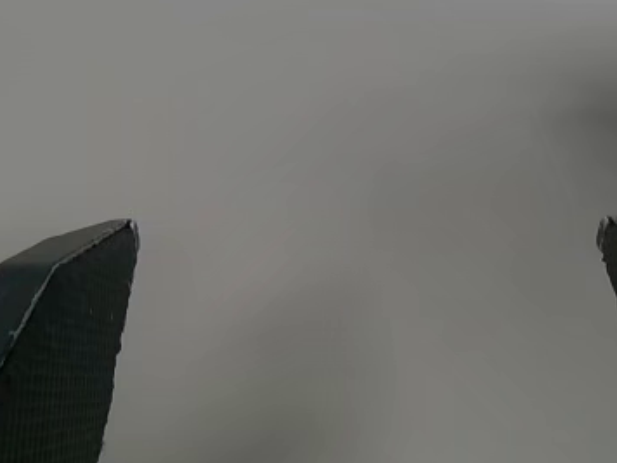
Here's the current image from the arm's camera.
point (x=89, y=271) z-depth:
8.5 centimetres.
point (x=45, y=444) distance from viewpoint:
7.1 centimetres.
point (x=11, y=427) range from camera:
6.4 centimetres.
point (x=113, y=271) distance from lens:
9.4 centimetres.
point (x=89, y=271) → point (x=113, y=271) length:
0.9 centimetres.
Euclidean distance point (x=11, y=427) to point (x=45, y=444):
0.7 centimetres.
